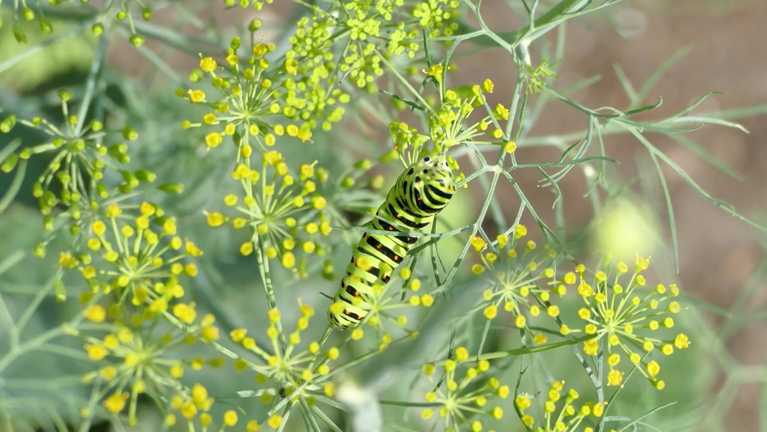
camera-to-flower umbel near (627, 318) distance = 6.5 inches.
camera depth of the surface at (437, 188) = 6.0 inches.
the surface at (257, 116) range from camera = 6.6 inches.
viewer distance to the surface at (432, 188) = 6.0 inches.
